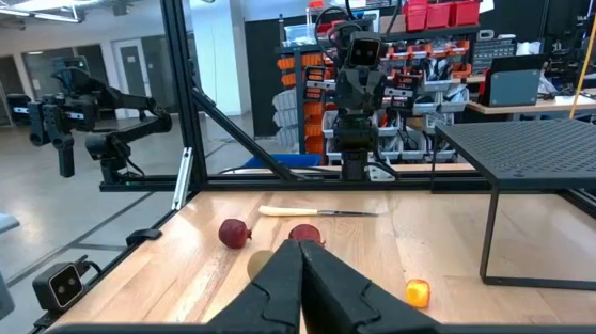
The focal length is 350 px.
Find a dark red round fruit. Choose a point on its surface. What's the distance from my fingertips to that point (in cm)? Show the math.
Where the fingertips would meet: at (296, 252), depth: about 10.9 cm
Dark red round fruit: at (234, 233), depth: about 54.2 cm
Ahead = object depth - fingertip depth = 54.2 - 10.9 = 43.3 cm
Right of the fingertips: about -5.5 cm
Down from the fingertips: about 4.4 cm
Straight-line distance = sqrt(ahead^2 + right^2 + down^2) = sqrt(43.3^2 + (-5.5)^2 + 4.4^2) = 43.9 cm
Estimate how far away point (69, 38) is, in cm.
446.4
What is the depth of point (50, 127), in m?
0.651
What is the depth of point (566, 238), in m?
0.488
